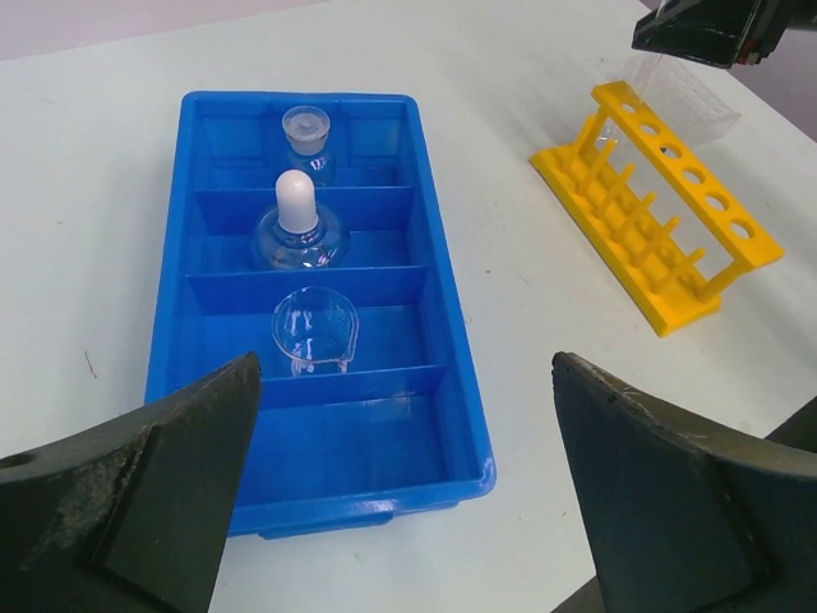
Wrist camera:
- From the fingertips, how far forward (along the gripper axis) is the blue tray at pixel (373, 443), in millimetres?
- Around 76 millimetres to go.
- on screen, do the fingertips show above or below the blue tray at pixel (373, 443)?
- In the image, the fingertips are above the blue tray at pixel (373, 443).
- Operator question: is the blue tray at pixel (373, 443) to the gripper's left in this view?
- yes
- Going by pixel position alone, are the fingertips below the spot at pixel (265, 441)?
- No.
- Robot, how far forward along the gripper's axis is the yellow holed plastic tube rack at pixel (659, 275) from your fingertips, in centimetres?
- 24.6 centimetres.
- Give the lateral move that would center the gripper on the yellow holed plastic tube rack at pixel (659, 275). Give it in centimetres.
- That's 23.9 centimetres to the right.
